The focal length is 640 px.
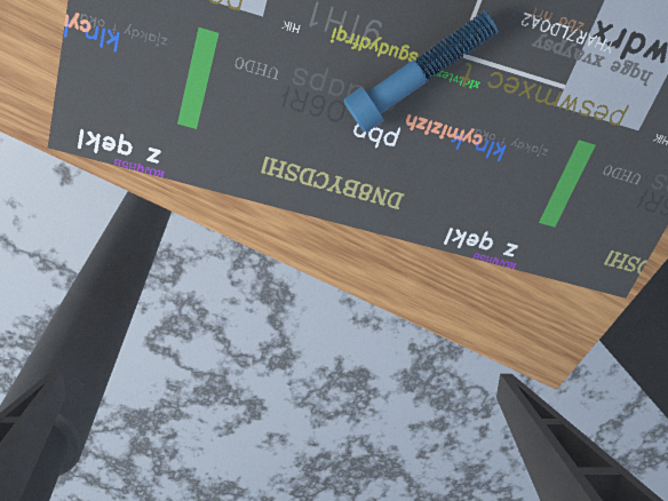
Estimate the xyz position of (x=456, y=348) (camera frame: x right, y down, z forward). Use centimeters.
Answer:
(28.5, 22.9, 151.8)

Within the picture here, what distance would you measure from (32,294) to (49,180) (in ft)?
0.89

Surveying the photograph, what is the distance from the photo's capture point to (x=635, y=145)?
0.54 m

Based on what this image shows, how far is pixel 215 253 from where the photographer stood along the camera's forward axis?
1.36 metres

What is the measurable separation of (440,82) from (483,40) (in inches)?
1.77

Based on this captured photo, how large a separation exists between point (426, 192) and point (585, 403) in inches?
50.40

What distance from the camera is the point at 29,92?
18.66 inches

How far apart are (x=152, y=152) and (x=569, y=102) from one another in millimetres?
333

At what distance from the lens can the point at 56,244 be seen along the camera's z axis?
4.312 ft

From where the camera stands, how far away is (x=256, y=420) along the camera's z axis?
1.55m

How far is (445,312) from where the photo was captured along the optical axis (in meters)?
0.59

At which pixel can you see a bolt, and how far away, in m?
[418, 72], 0.473 m

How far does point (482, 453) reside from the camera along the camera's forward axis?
1.66 meters

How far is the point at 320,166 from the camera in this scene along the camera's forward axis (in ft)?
1.71

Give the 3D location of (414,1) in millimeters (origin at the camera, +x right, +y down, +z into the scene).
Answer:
(59, -183, 477)
